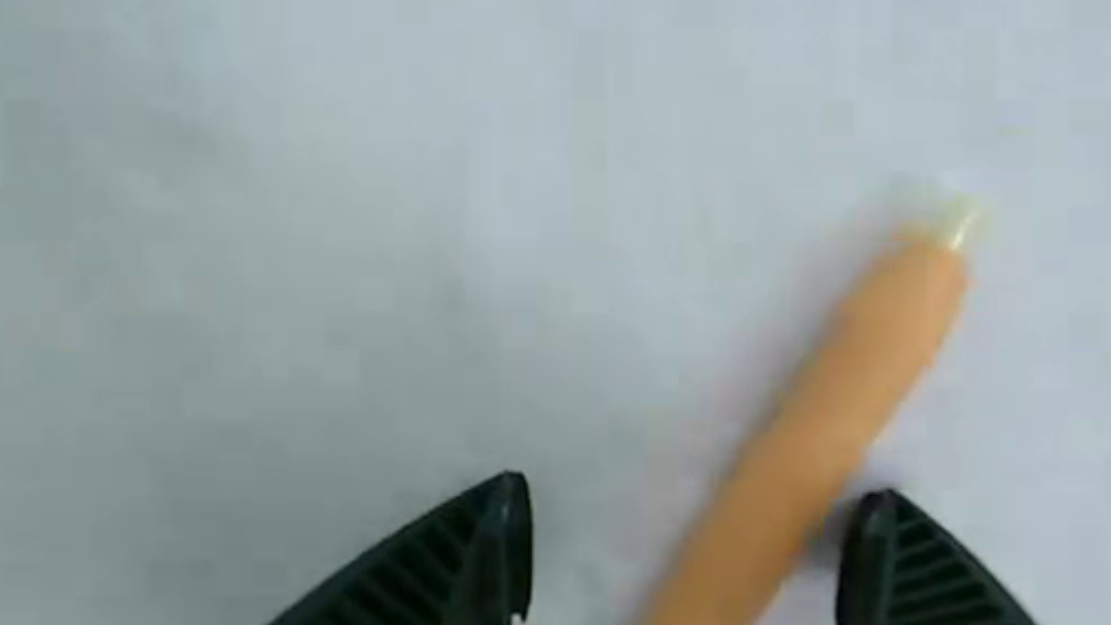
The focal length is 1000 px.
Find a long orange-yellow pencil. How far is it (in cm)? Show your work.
Location: (885, 335)
Edge pixels: (697, 527), (779, 583)
Apparent size = sqrt((779 - 697)^2 + (583 - 527)^2) = 99 px
True size: about 1.3 cm
Depth = focal length * true size / apparent size = 1000 * 1.3 / 99 = 13.1 cm
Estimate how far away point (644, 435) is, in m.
0.136
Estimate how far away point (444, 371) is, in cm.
13.3
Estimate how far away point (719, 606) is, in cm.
13.6
